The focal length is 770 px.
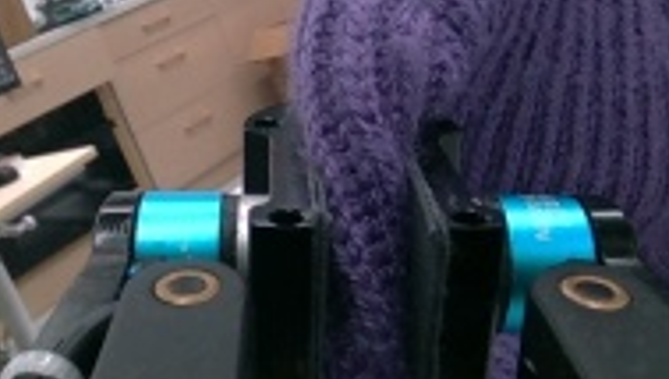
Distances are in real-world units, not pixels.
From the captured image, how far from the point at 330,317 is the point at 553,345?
31 mm

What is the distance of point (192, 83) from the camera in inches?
118.27

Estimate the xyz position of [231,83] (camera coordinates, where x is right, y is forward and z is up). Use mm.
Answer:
(-429, 3140, 441)

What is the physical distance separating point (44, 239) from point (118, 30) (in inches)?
31.51

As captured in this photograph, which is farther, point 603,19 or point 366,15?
point 603,19

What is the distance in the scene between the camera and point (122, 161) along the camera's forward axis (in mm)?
2825

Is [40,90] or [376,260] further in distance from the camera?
[40,90]

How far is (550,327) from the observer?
0.070 metres

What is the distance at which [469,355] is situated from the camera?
8.8 centimetres

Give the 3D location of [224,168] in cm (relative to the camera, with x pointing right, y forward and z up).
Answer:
(-45.5, 313.3, 9.0)

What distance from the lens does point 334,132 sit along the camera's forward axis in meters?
0.097

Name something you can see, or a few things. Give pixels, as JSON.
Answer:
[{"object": "knit", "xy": [614, 12]}]

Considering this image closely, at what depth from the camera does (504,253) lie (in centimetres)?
8.4

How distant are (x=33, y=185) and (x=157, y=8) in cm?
157.8

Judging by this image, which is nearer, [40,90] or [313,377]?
[313,377]

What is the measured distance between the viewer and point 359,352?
0.311 ft

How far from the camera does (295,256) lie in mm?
85

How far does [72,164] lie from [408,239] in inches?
61.02
